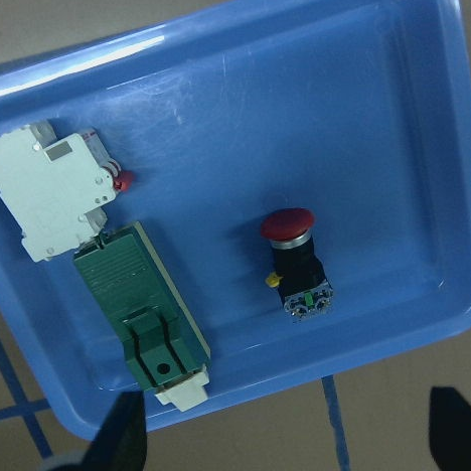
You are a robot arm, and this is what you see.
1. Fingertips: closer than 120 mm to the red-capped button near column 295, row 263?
No
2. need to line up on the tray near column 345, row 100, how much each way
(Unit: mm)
right by 53 and up by 128
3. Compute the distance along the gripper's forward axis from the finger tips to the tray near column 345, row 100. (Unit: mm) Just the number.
173
